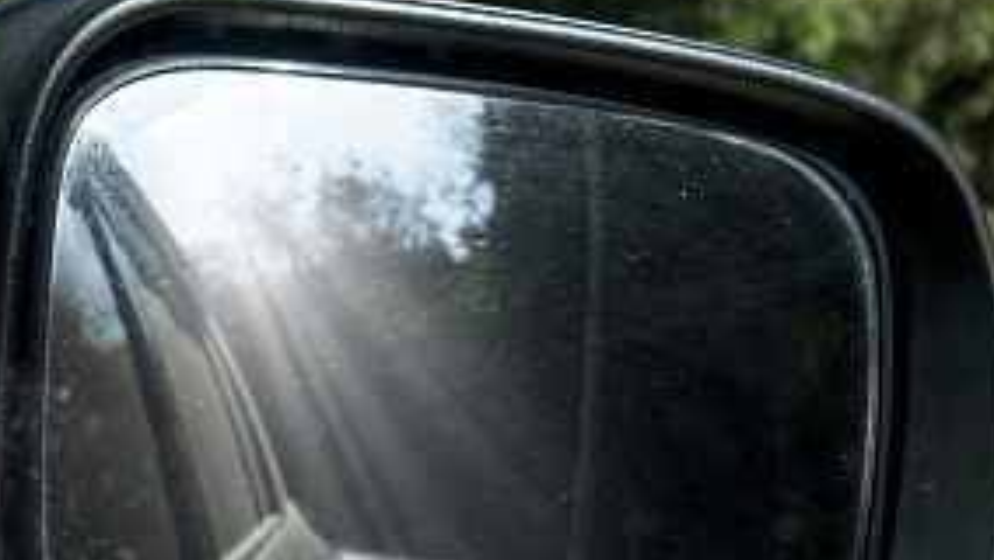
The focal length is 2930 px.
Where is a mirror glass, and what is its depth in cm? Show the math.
Position in the image: (446, 425)
Edges: (47, 383), (866, 474)
Apparent size = √((866 − 47)² + (474 − 383)²) = 824 px
Real size ≈ 16.9 cm
Depth = focal length × real size / apparent size = 2930 × 16.9 / 824 = 60.1 cm
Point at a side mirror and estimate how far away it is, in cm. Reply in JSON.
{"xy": [341, 453], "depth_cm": 57.2}
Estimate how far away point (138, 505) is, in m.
0.590
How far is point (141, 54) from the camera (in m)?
0.582
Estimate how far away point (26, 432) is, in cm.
55.0
